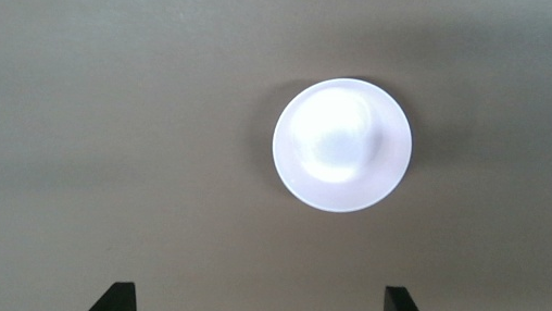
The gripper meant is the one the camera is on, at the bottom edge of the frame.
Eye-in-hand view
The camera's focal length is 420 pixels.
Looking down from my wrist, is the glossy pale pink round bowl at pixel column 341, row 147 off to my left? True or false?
false

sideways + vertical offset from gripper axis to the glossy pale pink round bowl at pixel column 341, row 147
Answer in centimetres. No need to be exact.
right: 6, up: 4

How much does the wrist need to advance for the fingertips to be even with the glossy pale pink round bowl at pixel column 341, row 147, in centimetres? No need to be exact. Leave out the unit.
23

